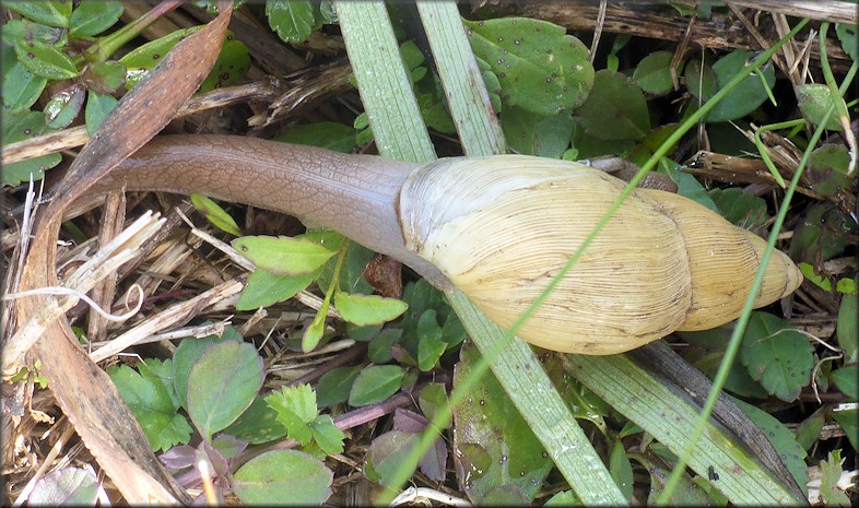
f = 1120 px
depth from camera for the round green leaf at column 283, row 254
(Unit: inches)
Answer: The depth is 5.8 inches.
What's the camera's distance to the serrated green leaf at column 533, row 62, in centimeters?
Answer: Around 15.9 centimeters.
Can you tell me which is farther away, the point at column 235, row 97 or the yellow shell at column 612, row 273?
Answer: The point at column 235, row 97.
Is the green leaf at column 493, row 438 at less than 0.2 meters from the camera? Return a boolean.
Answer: true
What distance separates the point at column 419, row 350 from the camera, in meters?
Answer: I'd estimate 0.151 meters.
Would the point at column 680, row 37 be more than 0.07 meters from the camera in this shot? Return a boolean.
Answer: true
